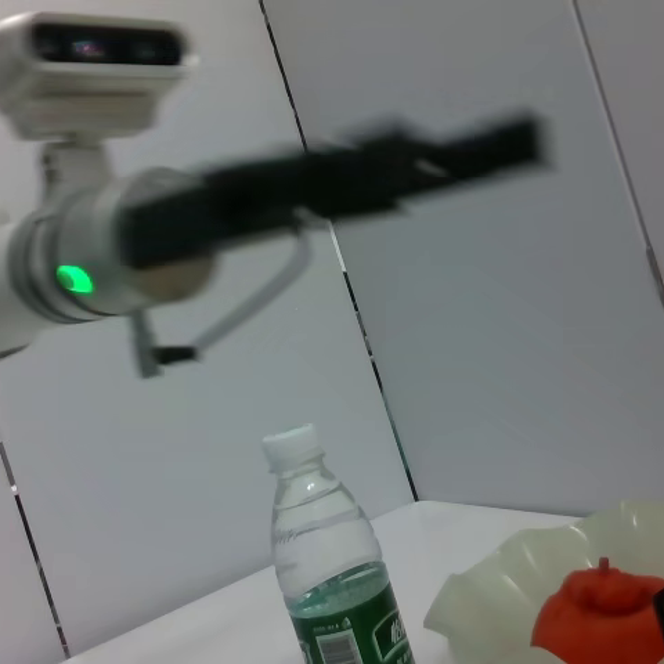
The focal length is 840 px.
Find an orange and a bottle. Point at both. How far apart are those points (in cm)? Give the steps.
Orange: pixel (599, 614), depth ≈ 41.7 cm
Bottle: pixel (325, 583), depth ≈ 45.4 cm
Gap in the image plane ≈ 13.4 cm
Depth gap = 45.4 - 41.7 = 3.7 cm
Straight-line distance = sqrt(gap in the image plane^2 + depth gap^2) = sqrt(13.4^2 + 3.7^2) = 13.9 cm
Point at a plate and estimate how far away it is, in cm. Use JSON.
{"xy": [505, 588], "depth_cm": 51.9}
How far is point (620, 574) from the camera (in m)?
0.437
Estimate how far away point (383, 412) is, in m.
0.970
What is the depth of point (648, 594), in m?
0.421
